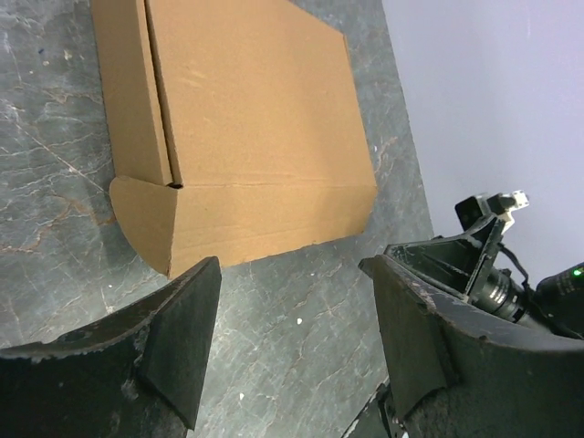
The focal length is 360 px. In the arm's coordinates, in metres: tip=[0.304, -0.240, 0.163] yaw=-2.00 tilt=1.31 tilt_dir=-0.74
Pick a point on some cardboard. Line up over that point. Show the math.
Cardboard: pixel (242, 161)
Going straight down, the gripper lands at: (127, 287)
Offset right in the image ≈ 0.038 m
Offset up in the image ≈ 0.086 m
Image right, in the arm's axes = (cos(yaw), sin(yaw)) = (cos(-2.00), sin(-2.00)) = (-0.416, -0.909)
Image up, in the arm's axes = (-sin(yaw), cos(yaw)) = (0.909, -0.416)
Move = offset right · image right + offset up · image up = 0.038 · (-0.416, -0.909) + 0.086 · (0.909, -0.416) = (0.062, -0.070) m
Goal = tip + move = (0.304, -0.240) + (0.062, -0.070) = (0.366, -0.310) m
Distance to move = √(0.062² + (-0.070)²) = 0.094 m
Lined up to begin with (within 0.02 m)? 0.094 ≥ 0.02, so no
